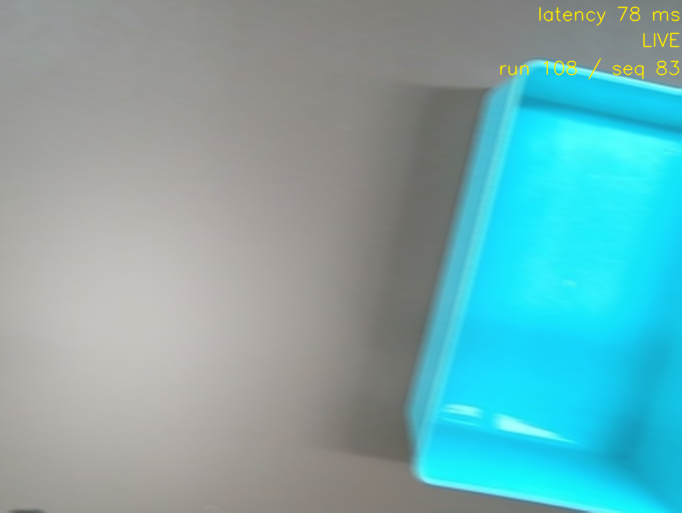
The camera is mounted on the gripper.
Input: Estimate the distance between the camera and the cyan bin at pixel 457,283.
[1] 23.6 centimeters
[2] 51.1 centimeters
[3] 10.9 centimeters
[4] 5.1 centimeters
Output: 2
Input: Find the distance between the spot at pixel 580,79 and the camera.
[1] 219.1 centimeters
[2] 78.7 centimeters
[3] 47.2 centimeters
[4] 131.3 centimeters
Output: 3
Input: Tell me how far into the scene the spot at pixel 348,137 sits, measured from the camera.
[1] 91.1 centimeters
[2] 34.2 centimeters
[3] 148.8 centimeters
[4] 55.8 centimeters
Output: 4
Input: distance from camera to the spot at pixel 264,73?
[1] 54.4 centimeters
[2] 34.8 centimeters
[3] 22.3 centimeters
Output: 1
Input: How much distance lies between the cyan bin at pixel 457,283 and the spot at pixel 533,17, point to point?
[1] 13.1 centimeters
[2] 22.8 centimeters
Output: 2
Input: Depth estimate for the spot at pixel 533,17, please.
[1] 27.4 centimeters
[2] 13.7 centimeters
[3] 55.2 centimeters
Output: 3
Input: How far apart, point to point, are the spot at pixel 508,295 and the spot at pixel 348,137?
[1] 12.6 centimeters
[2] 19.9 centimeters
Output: 2
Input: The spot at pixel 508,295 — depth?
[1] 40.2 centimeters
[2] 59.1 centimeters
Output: 2
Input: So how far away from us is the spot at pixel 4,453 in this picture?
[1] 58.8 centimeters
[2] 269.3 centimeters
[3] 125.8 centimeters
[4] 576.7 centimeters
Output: 1
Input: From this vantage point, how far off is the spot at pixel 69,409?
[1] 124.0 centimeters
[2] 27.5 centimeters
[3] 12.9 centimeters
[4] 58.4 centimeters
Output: 4
